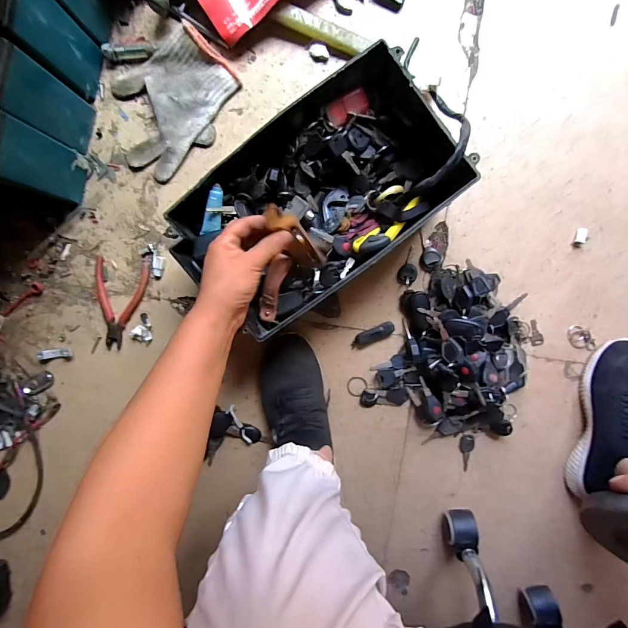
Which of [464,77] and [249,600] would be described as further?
[464,77]

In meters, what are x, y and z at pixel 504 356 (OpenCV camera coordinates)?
(0.286, 0.064, 0.521)

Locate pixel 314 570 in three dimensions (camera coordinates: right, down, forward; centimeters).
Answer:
(0.1, 15.7, 21.2)

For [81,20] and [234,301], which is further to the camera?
[81,20]

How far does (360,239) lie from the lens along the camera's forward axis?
1.484ft

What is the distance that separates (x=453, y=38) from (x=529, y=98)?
0.465ft

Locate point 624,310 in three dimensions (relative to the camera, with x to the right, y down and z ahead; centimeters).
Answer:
(47.6, -0.6, 53.4)

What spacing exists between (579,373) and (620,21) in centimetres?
51.3

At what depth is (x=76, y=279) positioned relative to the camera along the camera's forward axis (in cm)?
56.0

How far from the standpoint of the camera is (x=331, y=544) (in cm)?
24.7

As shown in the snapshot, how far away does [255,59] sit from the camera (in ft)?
1.714

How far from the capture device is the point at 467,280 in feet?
1.685

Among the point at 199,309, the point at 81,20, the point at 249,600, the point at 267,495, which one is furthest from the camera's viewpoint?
the point at 81,20

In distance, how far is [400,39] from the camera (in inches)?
20.25

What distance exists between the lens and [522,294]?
51.1 centimetres

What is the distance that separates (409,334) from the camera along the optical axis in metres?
0.534

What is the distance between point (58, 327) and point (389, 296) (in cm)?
53.7

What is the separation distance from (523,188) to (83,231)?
68.3 cm

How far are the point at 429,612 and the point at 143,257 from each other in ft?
2.427

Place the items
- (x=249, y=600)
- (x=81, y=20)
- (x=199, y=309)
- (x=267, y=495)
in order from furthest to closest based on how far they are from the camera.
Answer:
(x=81, y=20) > (x=199, y=309) > (x=267, y=495) > (x=249, y=600)

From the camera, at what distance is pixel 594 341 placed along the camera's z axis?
21.00 inches

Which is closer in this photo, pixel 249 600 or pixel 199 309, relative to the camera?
pixel 249 600

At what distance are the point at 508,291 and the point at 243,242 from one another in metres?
0.407
